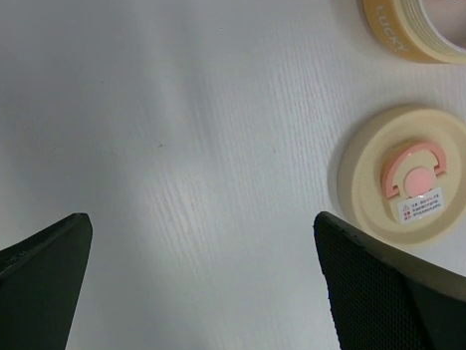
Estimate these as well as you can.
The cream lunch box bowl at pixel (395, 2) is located 20.2cm from the end effector's fingertips.
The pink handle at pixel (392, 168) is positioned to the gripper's right.
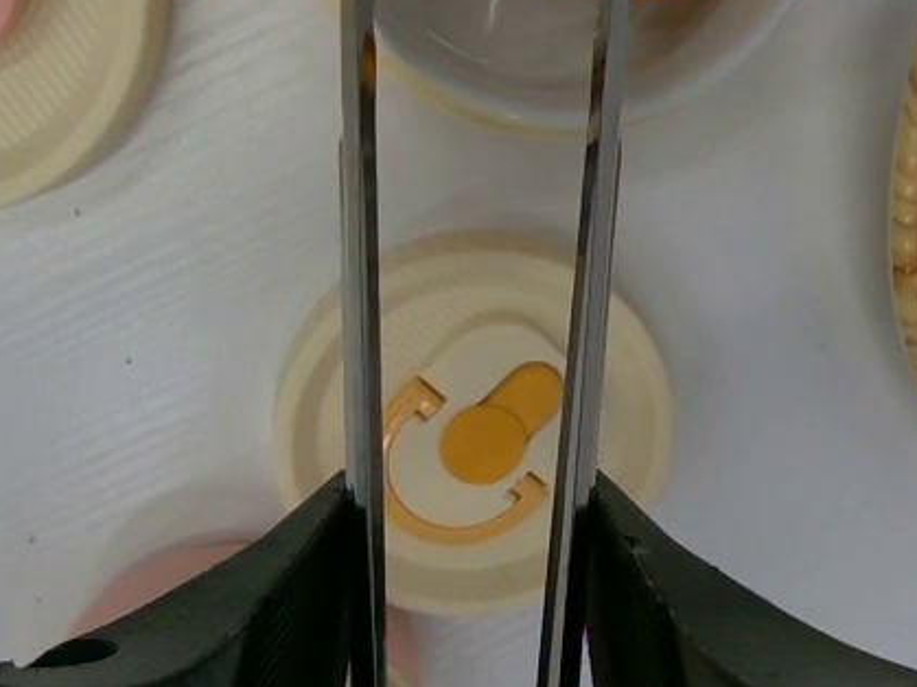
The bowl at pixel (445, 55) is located 9.7cm from the end effector's fingertips.
